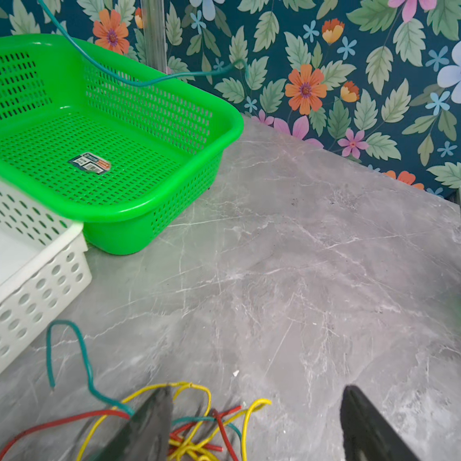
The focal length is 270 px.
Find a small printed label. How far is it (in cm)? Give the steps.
Pixel: (86, 161)
Endpoints: (76, 156), (107, 171)
Span in pixels = sqrt((107 - 76)^2 + (171 - 156)^2) = 34 px
True span: about 5.3 cm
Distance = focal length * true span / span in pixels = 270 * 5.3 / 34 = 42.1 cm
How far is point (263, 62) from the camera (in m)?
0.58
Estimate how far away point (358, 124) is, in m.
0.58
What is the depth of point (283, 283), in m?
0.33
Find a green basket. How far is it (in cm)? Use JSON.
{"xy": [10, 100], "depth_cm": 40.9}
